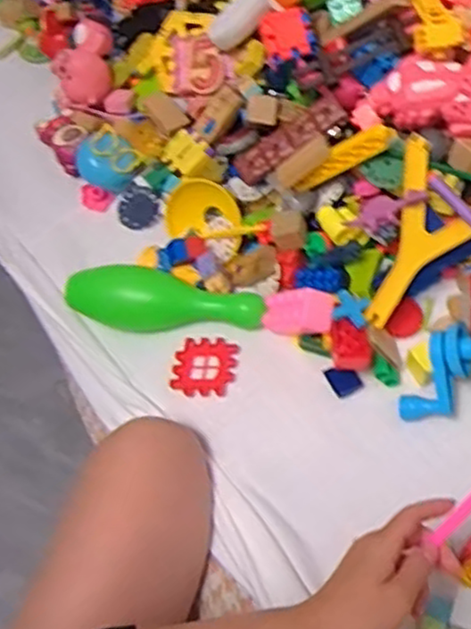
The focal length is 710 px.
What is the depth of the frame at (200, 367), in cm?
71.0
